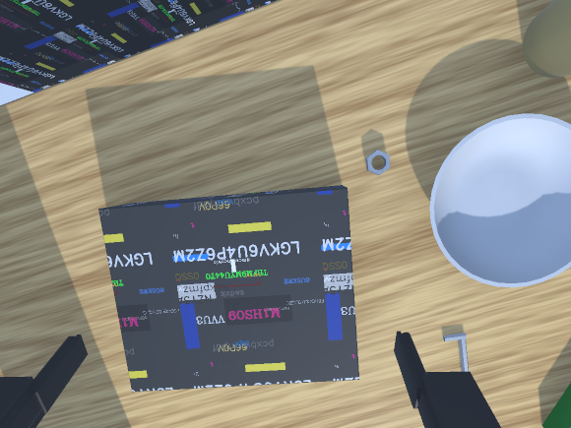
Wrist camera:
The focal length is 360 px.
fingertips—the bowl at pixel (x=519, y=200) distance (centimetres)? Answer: The fingertips are 24.4 centimetres from the bowl at pixel (x=519, y=200).
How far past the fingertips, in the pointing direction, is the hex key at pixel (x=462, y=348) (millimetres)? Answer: Roughly 123 millimetres ahead of the tips.
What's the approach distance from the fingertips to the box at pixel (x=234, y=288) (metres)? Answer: Around 0.109 metres forward.
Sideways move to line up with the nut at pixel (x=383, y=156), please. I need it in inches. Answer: It's 3.3 inches to the right.
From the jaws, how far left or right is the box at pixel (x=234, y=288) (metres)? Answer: Around 0.023 metres to the left.
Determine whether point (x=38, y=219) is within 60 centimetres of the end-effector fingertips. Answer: Yes
